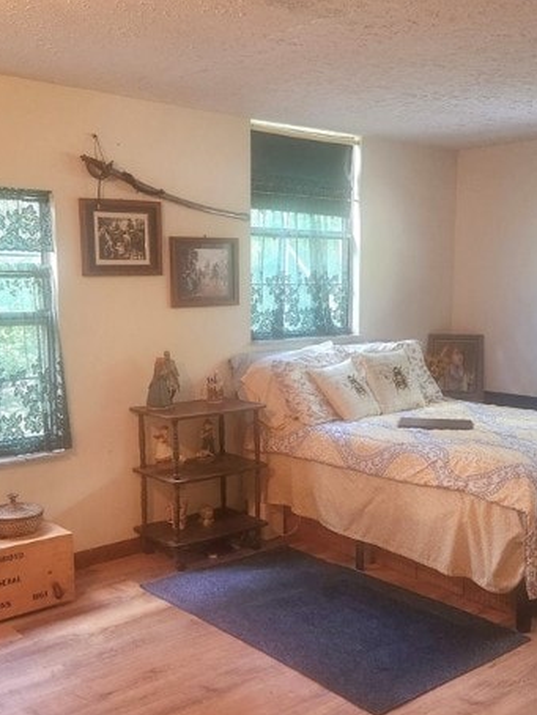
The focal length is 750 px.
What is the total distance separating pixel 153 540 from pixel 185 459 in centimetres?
51

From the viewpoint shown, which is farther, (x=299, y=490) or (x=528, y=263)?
(x=528, y=263)

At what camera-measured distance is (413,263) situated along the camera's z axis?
557 centimetres

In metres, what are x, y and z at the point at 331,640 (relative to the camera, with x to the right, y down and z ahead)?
(0.27, 1.19, 3.13)

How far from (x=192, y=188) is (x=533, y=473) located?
244cm

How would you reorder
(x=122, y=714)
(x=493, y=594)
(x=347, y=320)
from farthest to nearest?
(x=347, y=320), (x=493, y=594), (x=122, y=714)

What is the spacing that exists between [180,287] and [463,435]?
1770mm

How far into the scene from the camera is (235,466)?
421 cm

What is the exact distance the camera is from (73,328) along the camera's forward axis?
3907mm

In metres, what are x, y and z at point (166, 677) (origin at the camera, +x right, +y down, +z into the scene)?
(-0.39, 1.23, 2.86)

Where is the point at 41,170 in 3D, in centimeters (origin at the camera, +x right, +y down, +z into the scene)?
(-111, -91, 375)

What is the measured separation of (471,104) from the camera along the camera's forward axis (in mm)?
4168

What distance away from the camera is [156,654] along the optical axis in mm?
3044

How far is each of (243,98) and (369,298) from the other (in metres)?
1.81

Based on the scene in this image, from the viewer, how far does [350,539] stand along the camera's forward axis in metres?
4.10

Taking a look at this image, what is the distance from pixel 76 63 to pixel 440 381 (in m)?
3.49

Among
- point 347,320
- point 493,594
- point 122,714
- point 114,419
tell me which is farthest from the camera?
point 347,320

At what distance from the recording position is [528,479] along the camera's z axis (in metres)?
3.10

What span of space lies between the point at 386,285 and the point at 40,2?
10.9 feet

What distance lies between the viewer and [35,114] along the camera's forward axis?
370 cm

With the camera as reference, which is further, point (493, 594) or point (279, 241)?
point (279, 241)

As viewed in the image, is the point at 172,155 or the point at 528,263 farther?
the point at 528,263

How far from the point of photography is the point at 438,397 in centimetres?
493
